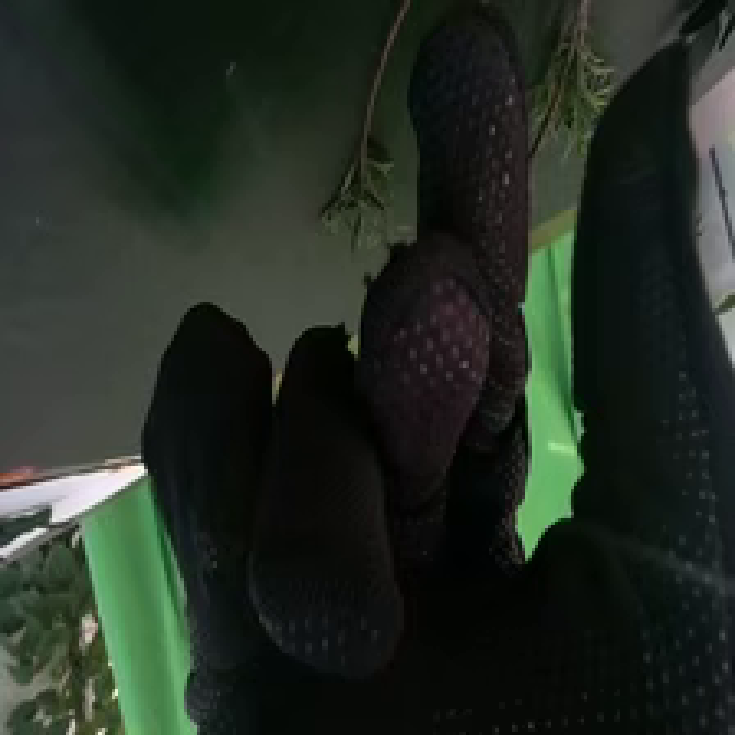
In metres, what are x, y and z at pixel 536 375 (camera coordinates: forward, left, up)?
(1.169, -0.522, -0.018)

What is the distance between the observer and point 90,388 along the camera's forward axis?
0.160 metres

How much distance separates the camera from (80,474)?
0.806 feet

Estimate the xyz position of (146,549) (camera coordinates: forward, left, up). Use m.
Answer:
(1.248, 0.764, -0.352)

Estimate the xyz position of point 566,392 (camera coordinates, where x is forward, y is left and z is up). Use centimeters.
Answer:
(116.4, -61.4, -4.8)

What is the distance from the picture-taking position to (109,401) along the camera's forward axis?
18.0cm

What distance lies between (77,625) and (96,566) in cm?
179.2

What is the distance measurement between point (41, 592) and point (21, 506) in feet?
9.863

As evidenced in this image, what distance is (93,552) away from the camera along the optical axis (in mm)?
1229

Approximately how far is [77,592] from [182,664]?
185.1 centimetres

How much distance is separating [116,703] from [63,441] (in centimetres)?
327.9

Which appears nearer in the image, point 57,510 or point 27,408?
point 27,408

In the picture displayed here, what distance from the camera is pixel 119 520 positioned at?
1.247 meters

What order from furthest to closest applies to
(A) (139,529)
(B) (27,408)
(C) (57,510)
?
(A) (139,529)
(C) (57,510)
(B) (27,408)

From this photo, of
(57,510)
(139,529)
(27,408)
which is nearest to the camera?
(27,408)

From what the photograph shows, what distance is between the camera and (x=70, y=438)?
18.9 cm

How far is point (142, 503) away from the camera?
1.256 metres

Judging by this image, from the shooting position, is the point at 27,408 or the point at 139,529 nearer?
the point at 27,408

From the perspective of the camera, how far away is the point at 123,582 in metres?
1.235

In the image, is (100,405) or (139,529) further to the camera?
(139,529)

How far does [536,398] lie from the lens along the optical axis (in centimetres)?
116.5

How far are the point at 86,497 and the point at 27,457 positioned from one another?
168 millimetres

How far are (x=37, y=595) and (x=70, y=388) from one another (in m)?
3.161
